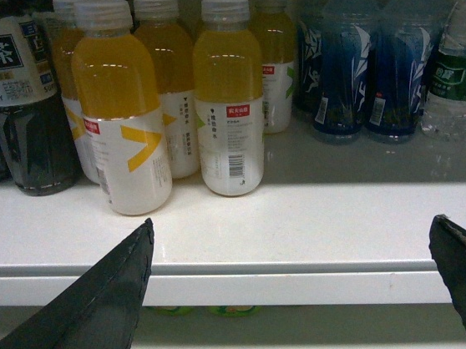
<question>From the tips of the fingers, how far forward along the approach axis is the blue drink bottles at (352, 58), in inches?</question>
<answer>13.0</answer>
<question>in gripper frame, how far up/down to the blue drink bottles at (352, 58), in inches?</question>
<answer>down by 1.2</answer>
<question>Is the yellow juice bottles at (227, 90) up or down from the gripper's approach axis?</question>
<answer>down</answer>
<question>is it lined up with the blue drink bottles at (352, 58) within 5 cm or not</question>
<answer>Nope.</answer>
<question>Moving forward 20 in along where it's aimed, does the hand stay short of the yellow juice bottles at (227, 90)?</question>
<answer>Nope.</answer>
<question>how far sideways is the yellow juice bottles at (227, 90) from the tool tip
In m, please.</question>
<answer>left by 0.038</answer>
